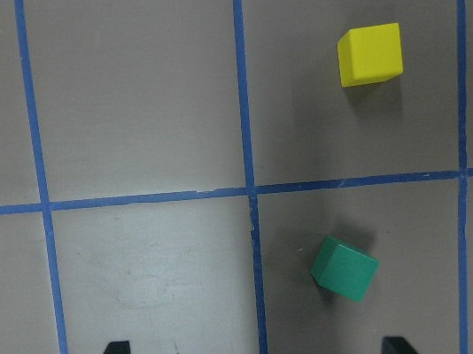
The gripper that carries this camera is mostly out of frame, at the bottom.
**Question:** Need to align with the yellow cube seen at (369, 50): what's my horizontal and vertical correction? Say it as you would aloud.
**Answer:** Right: thirteen centimetres and up: eighteen centimetres.

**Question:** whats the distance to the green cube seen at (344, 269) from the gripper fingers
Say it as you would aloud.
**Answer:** Thirty centimetres.

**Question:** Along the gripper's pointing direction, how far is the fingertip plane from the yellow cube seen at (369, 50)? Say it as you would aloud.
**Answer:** Twenty-seven centimetres.

